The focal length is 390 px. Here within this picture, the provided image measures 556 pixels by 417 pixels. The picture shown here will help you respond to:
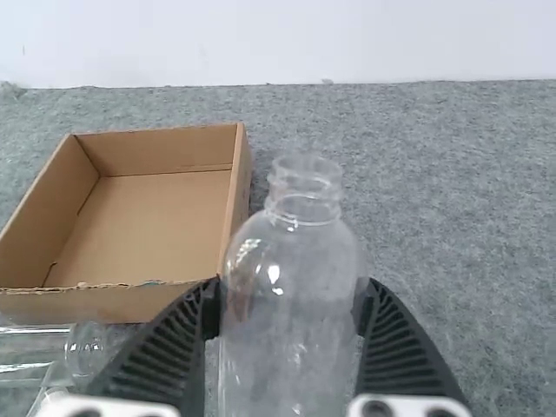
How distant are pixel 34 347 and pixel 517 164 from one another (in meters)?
0.382

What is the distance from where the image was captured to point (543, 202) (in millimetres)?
300

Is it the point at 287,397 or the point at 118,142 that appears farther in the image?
the point at 118,142

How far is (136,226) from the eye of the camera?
324mm

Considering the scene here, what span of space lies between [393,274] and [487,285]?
5.9cm

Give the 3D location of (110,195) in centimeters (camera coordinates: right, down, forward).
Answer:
(-15.7, -1.3, 35.1)

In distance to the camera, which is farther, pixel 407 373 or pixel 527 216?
pixel 527 216

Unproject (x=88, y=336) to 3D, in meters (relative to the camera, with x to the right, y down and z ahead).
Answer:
(-0.124, 0.080, 0.246)

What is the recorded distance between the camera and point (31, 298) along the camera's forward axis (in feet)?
0.769

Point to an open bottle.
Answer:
[292, 261]

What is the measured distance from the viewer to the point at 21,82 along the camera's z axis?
0.503 meters

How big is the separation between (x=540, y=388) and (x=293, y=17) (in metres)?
0.373

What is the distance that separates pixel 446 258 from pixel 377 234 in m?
0.051

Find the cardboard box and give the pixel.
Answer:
(131, 227)

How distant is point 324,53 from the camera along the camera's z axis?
42.4 cm

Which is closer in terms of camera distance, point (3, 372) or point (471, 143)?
point (3, 372)

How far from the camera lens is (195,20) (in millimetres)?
417

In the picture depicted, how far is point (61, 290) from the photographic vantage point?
0.229 metres

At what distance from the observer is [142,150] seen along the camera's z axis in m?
0.343
